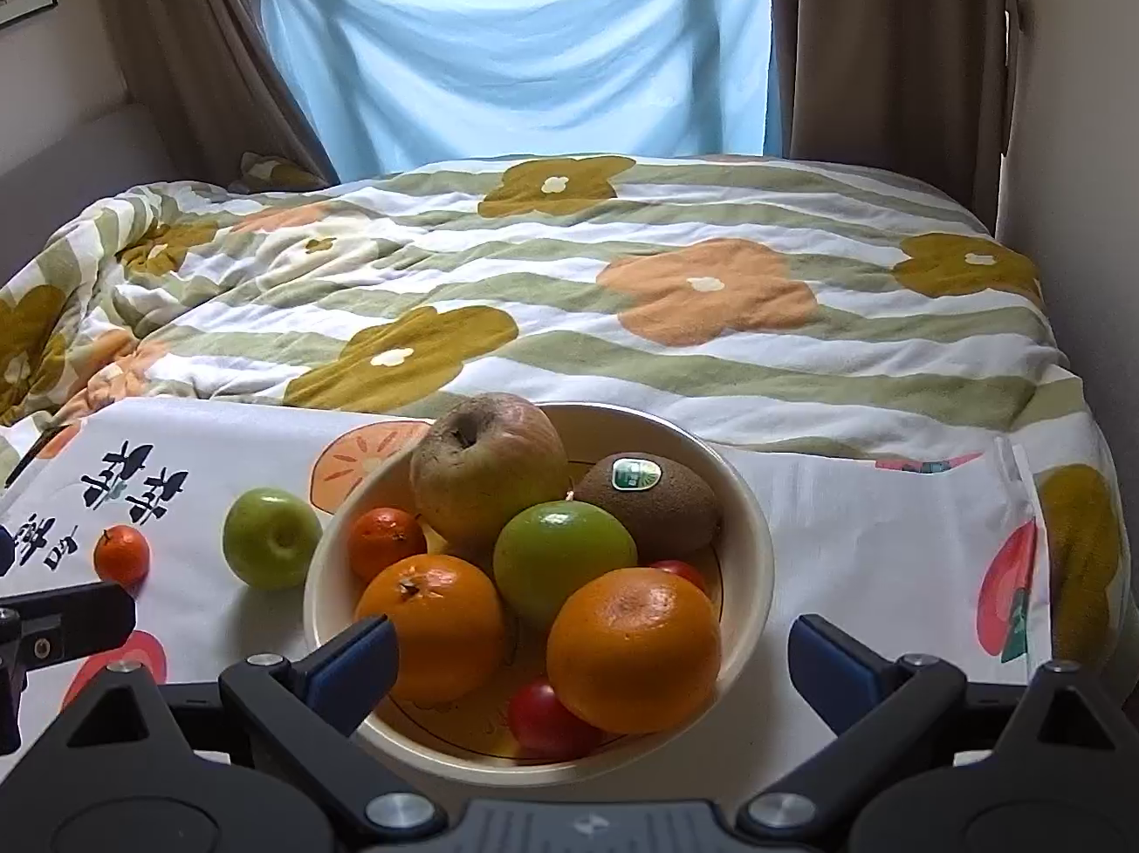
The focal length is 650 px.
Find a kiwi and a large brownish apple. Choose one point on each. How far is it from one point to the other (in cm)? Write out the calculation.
Kiwi: pixel (655, 499), depth ≈ 27.6 cm
Large brownish apple: pixel (490, 467), depth ≈ 26.8 cm
Difference in the image plane ≈ 7.0 cm
Depth difference = 27.6 - 26.8 = 0.8 cm
Distance = sqrt(difference in the image plane^2 + depth difference^2) = sqrt(7.0^2 + 0.8^2) = 7.0 cm
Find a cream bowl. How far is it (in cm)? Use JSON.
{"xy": [755, 544], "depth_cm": 26.1}
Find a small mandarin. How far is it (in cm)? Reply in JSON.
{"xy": [120, 554], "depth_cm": 31.0}
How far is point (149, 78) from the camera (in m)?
1.288
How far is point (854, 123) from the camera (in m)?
1.162
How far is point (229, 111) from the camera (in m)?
1.444
